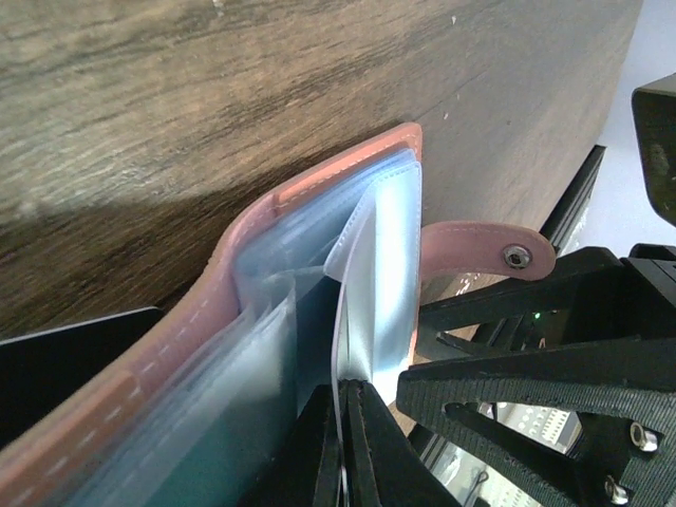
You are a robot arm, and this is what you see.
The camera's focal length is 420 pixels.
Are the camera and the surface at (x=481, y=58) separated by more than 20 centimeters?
No.
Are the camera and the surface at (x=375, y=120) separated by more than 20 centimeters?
No.
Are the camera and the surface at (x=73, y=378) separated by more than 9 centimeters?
No.
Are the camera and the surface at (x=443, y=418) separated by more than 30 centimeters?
No.
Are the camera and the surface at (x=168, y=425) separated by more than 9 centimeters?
No.
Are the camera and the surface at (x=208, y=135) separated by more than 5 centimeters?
Yes.
